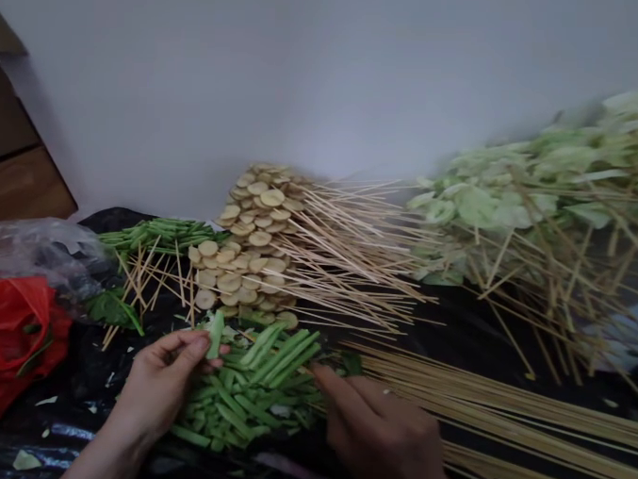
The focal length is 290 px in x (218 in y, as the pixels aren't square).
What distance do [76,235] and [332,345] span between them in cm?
42.1

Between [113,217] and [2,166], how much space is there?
0.704 ft

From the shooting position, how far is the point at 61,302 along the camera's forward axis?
0.35m

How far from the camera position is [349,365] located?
0.38m

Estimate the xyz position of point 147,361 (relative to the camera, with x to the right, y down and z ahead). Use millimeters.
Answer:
(-156, 152, 233)

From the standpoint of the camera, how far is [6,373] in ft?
0.71

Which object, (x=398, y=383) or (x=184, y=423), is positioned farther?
(x=398, y=383)

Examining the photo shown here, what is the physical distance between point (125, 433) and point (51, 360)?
0.18m

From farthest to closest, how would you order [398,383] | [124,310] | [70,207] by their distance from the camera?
[70,207] > [398,383] > [124,310]

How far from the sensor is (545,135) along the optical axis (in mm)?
470

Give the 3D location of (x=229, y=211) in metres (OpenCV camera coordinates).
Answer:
(-0.133, -0.054, 0.422)

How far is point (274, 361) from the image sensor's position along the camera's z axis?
25.9 cm

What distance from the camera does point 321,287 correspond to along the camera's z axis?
39.8 cm

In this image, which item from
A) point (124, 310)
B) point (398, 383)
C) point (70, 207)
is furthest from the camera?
point (70, 207)

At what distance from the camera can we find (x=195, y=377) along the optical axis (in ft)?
0.97

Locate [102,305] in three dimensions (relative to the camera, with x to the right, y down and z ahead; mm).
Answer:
(-307, 128, 349)

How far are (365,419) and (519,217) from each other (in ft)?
1.25

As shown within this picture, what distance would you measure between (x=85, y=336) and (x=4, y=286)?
5.25 inches

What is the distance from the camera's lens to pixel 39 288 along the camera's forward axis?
0.27m

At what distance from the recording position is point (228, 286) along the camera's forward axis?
1.268 ft

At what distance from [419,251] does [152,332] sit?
46.0 cm

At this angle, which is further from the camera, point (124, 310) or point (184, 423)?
point (124, 310)
